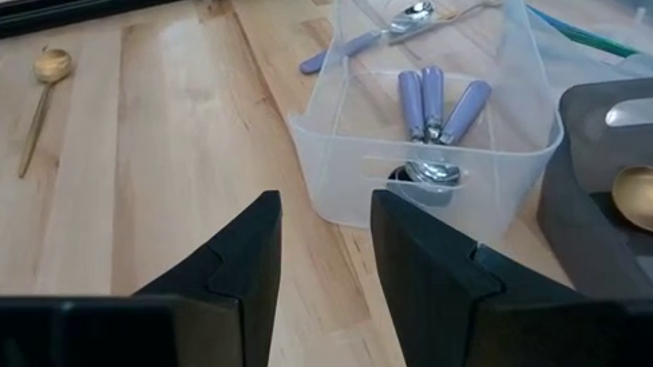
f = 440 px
> How far forward is the handle near [474, 97], measured from the fingertips along where the gripper points (m)? Digits only.
0.238
> Quick one: lateral offset from the jaws to the handle near [474, 97] (m)?
right 0.135
> Does the gold spoon near [649, 196] lie on the left-hand or right-hand side of the gripper?
right
> What distance along the pointing axis separates the jaws from the gold spoon near [649, 196] (m)? Digits only.
0.127
